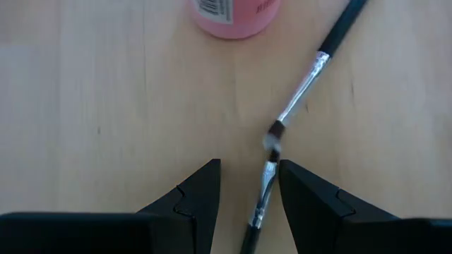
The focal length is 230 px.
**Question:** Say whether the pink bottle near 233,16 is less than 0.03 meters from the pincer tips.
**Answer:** no

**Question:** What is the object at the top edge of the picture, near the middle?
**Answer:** It is a pink container with a white barcode label.

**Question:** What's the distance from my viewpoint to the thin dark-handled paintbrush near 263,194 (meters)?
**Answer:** ~0.108 meters

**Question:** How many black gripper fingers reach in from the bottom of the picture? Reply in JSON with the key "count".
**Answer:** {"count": 2}

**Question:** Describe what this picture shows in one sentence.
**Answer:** Black gripper fingers reach over a light wooden surface where slim brush-like tools with dark handles and silver metal sections lie near a pink container.

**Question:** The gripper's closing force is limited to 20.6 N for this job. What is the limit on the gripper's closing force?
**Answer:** The closing force is limited to 20.6 N.

